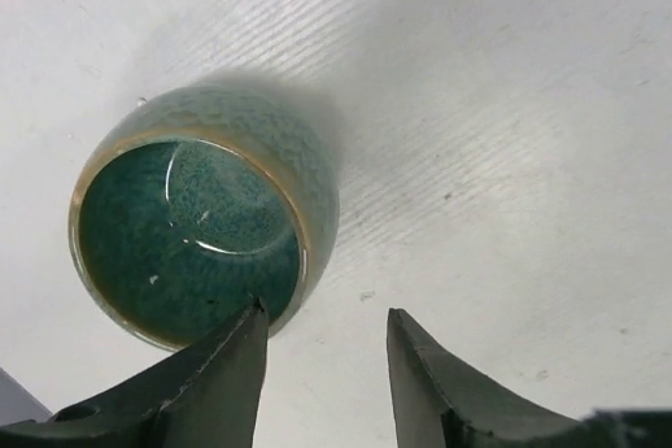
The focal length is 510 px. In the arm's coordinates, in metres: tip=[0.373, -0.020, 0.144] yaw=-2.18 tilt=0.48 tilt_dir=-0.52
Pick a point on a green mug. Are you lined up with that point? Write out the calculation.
Green mug: pixel (188, 240)
Going straight down, the gripper lands at: (344, 213)
Offset right in the picture ≈ -0.082 m
Offset up in the picture ≈ -0.022 m
Picture right, in the arm's axes = (cos(yaw), sin(yaw)) = (cos(-2.18), sin(-2.18)) = (-0.572, -0.820)
Picture up, in the arm's axes = (-sin(yaw), cos(yaw)) = (0.820, -0.572)
Move = offset right · picture right + offset up · picture up = -0.082 · (-0.572, -0.820) + (-0.022) · (0.820, -0.572) = (0.029, 0.080) m
Goal = tip + move = (0.373, -0.020) + (0.029, 0.080) = (0.402, 0.060) m
Length of the move = √(0.029² + 0.080²) = 0.085 m
Lined up (within 0.02 m)? 0.085 ≥ 0.02, so no
